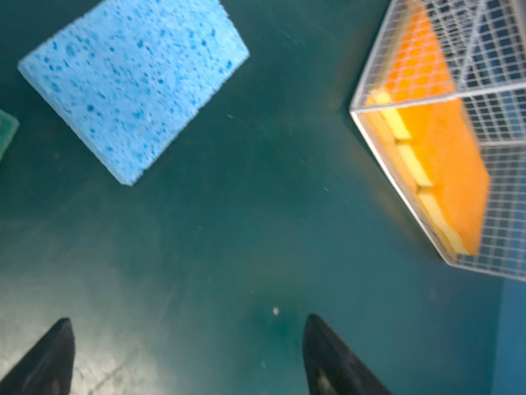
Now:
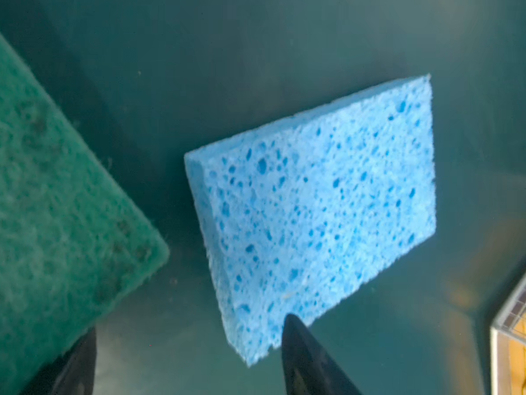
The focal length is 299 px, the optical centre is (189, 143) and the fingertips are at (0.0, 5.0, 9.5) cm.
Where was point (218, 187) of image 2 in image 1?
[42, 74]
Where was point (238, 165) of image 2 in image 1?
[50, 55]
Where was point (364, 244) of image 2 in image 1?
[188, 79]
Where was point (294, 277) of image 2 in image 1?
[138, 118]
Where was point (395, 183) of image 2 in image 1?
[193, 30]
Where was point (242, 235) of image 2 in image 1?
[79, 101]
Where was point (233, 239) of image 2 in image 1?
[72, 105]
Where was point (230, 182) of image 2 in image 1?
[50, 68]
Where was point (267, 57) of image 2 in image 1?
out of view
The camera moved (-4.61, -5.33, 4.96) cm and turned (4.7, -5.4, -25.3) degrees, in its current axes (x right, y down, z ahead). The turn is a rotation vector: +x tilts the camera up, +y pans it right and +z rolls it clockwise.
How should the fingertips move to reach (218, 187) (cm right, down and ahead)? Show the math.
Match in image 1: (42, 74)
Lens distortion: small
Corrected for the turn = (42, 74) rotated by (-4.7, 5.4, 25.3) degrees = (113, 54)
Disparity in y = 54 - 187 = -133 px
Pixels from centre = 54 - 143 = -89 px
Depth = (focal length × move down - pixels from centre × move ahead) / disparity = (299 × (-5.33) - (-89) × 4.96) / (-133) = (-1593.67 - (-441.44)) / (-133) = -1152.23 / (-133) = 8.7 cm
Right of the camera = (x - centre x) × depth / focal length = (218 - 189) × 8.7 / 299 = 0.8 cm
Down from the camera = (y - centre y) × depth / focal length = (187 - 143) × 8.7 / 299 = 1.3 cm
Offset = (right, down, depth) - fingertips = (0.8, 1.3, 8.7) - (0.0, 5.0, 9.5) = (0.8, -3.7, -0.8) cm
Between the fingers? no
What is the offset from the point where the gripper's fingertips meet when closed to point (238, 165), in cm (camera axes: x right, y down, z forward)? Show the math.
Match in image 1: (50, 55)
Lens distortion: small
Corrected for the turn = (50, 55) rotated by (-4.7, 5.4, 25.3) degrees = (127, 41)
Disparity in y = 41 - 165 = -124 px
Pixels from centre = 41 - 143 = -102 px
Depth = (focal length × move down - pixels from centre × move ahead) / disparity = (299 × (-5.33) - (-102) × 4.96) / (-124) = (-1593.67 - (-505.92)) / (-124) = -1087.75 / (-124) = 8.8 cm
Right of the camera = (x - centre x) × depth / focal length = (238 - 189) × 8.8 / 299 = 1.4 cm
Down from the camera = (y - centre y) × depth / focal length = (165 - 143) × 8.8 / 299 = 0.6 cm
Offset = (right, down, depth) - fingertips = (1.4, 0.6, 8.8) - (0.0, 5.0, 9.5) = (1.4, -4.4, -0.7) cm
Between the fingers? no
